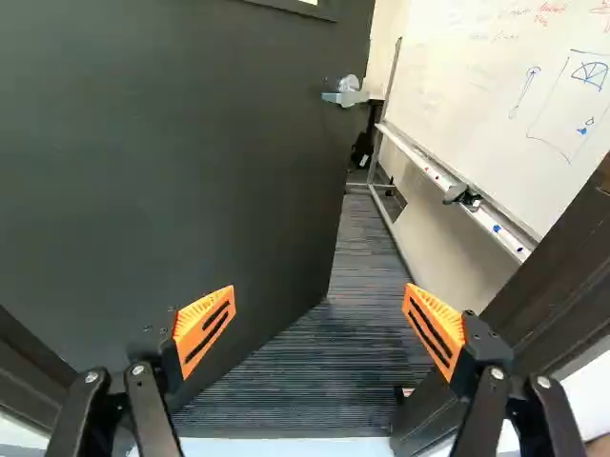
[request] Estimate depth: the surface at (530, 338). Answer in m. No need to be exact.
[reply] It's about 0.39m away.
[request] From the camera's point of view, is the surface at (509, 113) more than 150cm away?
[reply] no
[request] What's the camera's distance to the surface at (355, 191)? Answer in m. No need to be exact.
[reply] Somewhere near 2.38m.
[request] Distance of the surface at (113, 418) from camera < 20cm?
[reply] yes
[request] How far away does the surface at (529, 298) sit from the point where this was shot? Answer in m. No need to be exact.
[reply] It's roughly 0.39m from the lens.
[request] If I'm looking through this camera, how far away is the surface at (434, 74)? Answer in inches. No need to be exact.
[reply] It's about 48in away.
